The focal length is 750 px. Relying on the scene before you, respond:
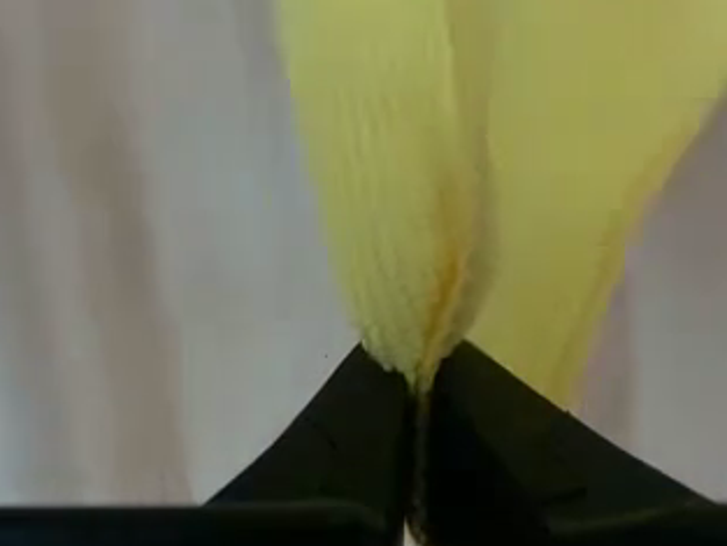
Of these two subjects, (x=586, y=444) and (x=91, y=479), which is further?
(x=91, y=479)

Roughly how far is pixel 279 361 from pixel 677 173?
0.118m

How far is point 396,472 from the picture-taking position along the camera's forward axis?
69 millimetres

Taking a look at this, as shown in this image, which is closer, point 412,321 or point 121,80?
point 412,321

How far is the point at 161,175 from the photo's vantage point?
0.219 meters

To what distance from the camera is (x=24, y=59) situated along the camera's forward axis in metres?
0.229

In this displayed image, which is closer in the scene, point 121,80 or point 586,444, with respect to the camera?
point 586,444

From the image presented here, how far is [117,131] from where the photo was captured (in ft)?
0.726

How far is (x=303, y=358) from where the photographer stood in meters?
0.217

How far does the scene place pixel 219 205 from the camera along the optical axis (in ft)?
0.702

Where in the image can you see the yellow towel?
(512, 56)

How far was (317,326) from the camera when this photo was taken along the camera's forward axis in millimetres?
212

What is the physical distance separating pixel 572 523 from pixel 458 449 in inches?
0.93

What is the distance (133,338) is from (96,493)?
66 millimetres

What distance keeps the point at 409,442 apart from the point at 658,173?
4.31 inches

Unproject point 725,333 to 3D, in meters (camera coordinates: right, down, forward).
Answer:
(0.080, 0.013, 0.170)

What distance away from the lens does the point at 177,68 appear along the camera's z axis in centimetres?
20.7

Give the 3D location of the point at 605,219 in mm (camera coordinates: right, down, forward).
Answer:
(54, -12, 169)
